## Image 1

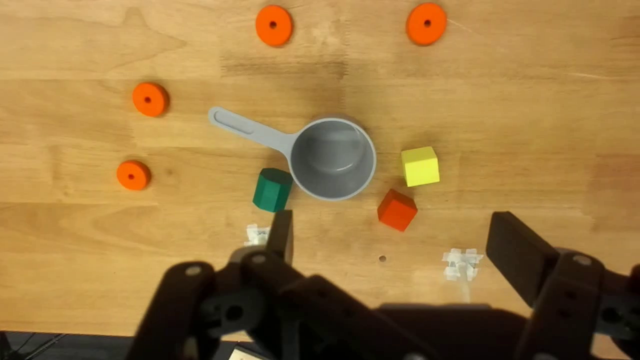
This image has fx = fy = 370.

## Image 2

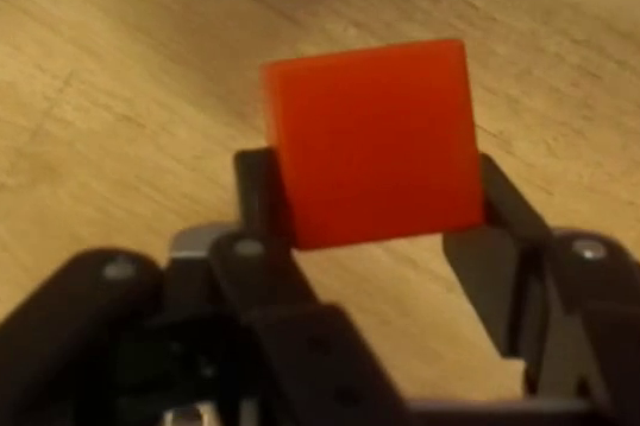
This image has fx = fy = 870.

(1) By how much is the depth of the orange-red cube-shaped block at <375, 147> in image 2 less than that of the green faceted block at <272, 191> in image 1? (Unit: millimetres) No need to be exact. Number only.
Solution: 255
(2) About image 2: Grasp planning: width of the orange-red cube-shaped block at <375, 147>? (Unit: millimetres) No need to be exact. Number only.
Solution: 32
